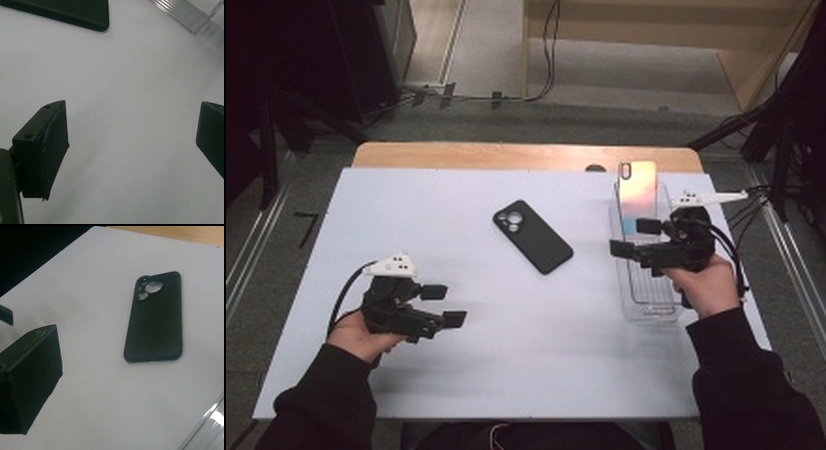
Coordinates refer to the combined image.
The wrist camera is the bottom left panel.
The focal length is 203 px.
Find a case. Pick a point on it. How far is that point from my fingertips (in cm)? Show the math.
Where the fingertips would meet: pixel (150, 353), depth ≈ 11.2 cm
Case: pixel (156, 317), depth ≈ 28.9 cm
Ahead = object depth - fingertip depth = 28.9 - 11.2 = 17.7 cm
Right of the fingertips ≈ 2.3 cm
Down from the fingertips ≈ -3.9 cm
Distance = √(ahead² + right² + down²) = √(17.7² + 2.3² + (-3.9)²) = 18.3 cm
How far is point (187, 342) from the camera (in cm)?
25.8
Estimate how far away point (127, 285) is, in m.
0.372
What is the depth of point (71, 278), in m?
0.462
